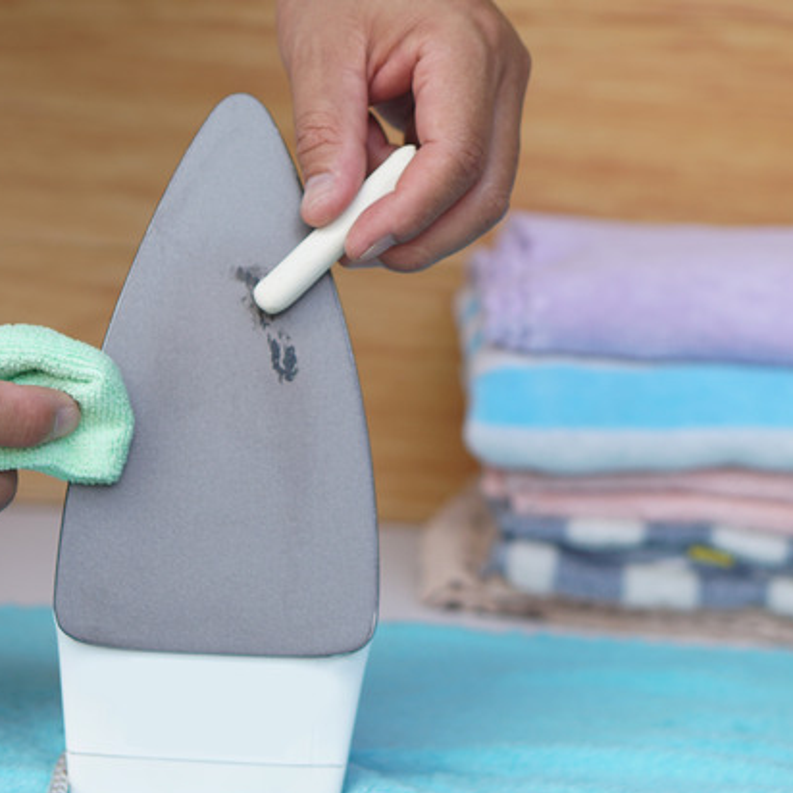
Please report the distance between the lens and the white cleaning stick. 78 cm
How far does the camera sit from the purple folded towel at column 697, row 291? 102 cm
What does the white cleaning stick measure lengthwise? 8 cm
